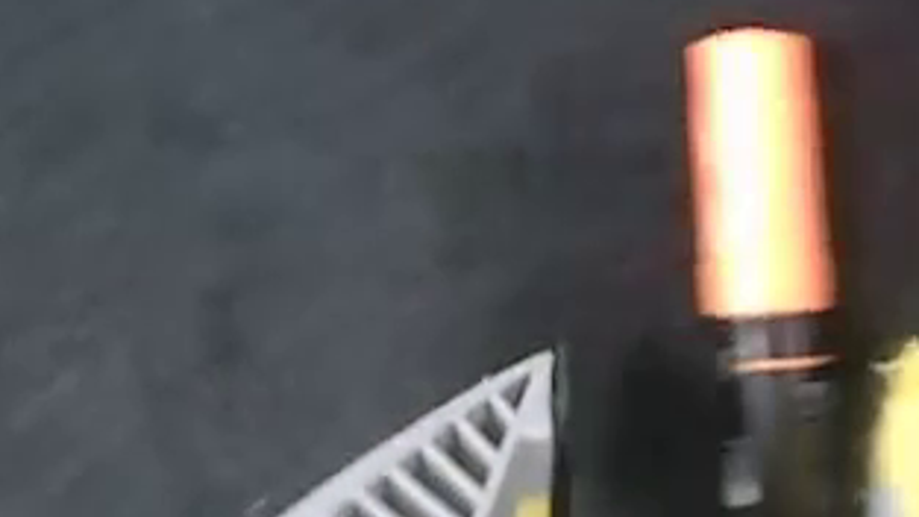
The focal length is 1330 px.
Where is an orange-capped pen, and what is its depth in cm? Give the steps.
Position in the image: (758, 180)
Edges: (725, 445), (837, 436)
Size in pixels = √((837 - 725)² + (445 - 436)²) = 112 px
Real size ≈ 1.0 cm
Depth = focal length × real size / size in pixels = 1330 × 1.0 / 112 = 11.9 cm
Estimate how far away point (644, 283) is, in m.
0.13
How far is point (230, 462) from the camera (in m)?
0.14
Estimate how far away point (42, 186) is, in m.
0.14
